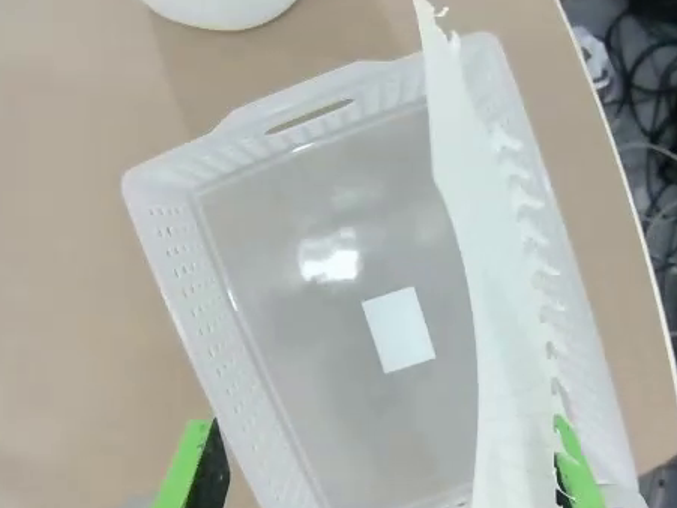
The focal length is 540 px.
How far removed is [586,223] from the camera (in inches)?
13.34

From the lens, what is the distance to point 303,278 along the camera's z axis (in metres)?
0.35

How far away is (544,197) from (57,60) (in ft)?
1.13

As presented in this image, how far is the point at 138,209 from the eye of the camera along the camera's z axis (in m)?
0.28

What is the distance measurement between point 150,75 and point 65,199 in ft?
0.34

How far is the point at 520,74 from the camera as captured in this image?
0.33 meters

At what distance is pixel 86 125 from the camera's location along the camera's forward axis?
1.155ft

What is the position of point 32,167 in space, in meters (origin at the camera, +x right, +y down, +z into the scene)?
(-0.227, -0.065, 0.357)

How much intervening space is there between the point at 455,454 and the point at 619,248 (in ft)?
0.60

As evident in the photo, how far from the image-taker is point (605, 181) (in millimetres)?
336

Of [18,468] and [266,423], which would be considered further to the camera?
[18,468]

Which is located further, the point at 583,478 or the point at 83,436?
the point at 83,436

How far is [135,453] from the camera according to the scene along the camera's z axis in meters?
0.37

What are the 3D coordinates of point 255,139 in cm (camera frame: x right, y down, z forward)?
(-4.6, -6.3, 29.3)

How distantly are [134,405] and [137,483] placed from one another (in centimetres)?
6.4

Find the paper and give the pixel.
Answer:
[500, 355]

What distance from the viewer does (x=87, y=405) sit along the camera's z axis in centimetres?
36.7

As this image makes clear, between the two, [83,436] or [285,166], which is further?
[83,436]
